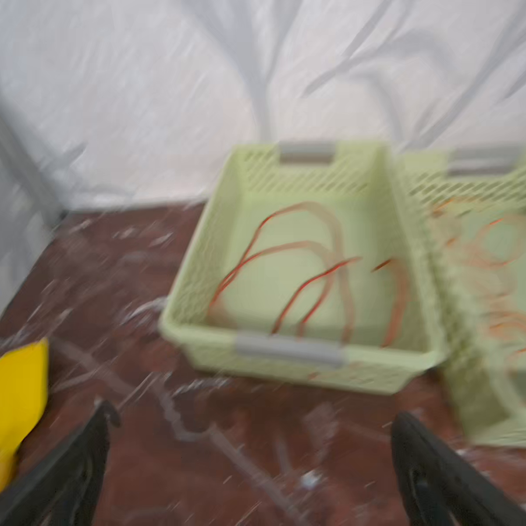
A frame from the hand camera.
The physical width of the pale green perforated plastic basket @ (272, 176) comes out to 21.5 cm.
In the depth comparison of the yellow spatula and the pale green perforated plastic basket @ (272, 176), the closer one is the yellow spatula.
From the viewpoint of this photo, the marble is 24.9 cm away.
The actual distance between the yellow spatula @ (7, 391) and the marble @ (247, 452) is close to 24.0 cm.
